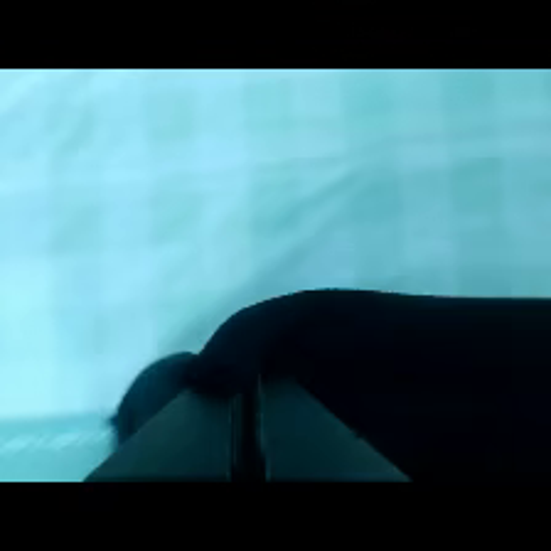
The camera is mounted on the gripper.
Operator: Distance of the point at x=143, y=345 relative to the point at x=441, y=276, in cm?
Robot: 22.1
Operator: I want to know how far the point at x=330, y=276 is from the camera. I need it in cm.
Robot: 42.8
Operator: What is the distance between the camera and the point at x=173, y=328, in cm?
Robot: 43.0
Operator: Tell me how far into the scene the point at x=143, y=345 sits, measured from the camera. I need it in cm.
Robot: 43.0
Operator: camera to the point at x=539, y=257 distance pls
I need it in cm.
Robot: 42.3
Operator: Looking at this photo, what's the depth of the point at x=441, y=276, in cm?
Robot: 42.5
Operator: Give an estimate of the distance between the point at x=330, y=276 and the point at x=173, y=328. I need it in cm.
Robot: 12.0
